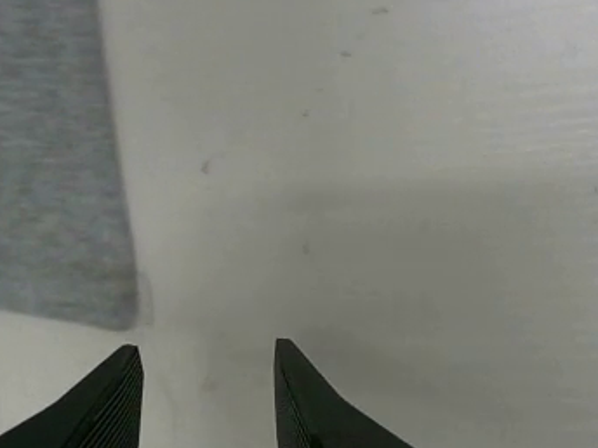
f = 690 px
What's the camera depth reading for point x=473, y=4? 0.152 m
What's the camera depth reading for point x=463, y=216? 0.160 m
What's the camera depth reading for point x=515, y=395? 0.163 m
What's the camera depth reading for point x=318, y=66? 0.164 m
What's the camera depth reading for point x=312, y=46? 0.164 m
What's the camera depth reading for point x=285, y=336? 0.179 m
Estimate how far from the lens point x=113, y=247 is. 0.191 m
